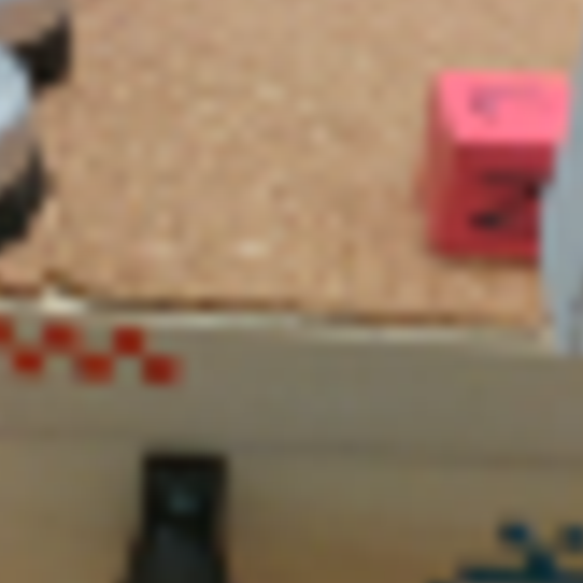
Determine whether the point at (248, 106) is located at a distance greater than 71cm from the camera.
No.
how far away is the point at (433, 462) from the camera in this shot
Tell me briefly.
Along the camera's viewing axis, the point at (433, 462) is 38cm out.
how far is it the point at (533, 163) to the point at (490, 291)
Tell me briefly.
The point at (533, 163) and the point at (490, 291) are 3cm apart.
